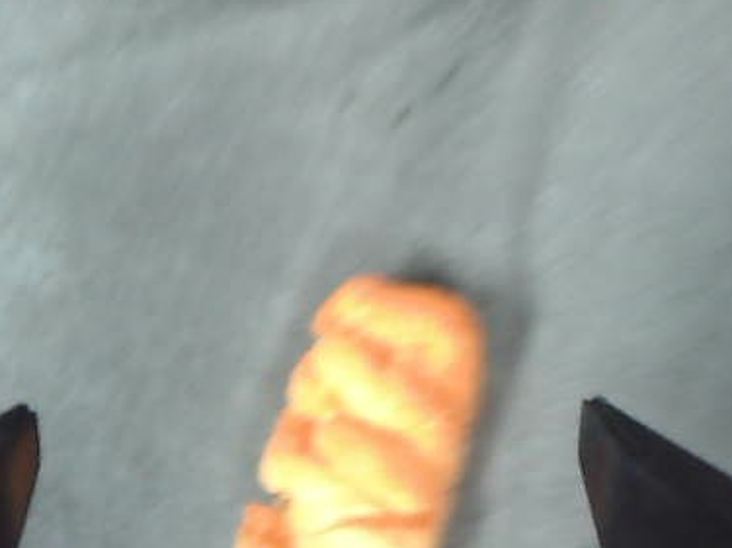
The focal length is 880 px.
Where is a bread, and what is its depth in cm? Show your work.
Location: (366, 455)
Endpoints: (271, 427), (460, 485)
Span in the image = √((460 − 271)² + (485 − 427)²) = 198 px
Physical span ≈ 5.9 cm
Depth = focal length × physical span ÷ span in the image = 880 × 5.9 ÷ 198 = 26.2 cm
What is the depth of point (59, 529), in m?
0.32
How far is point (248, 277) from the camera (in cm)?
33.1
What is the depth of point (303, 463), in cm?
25.9
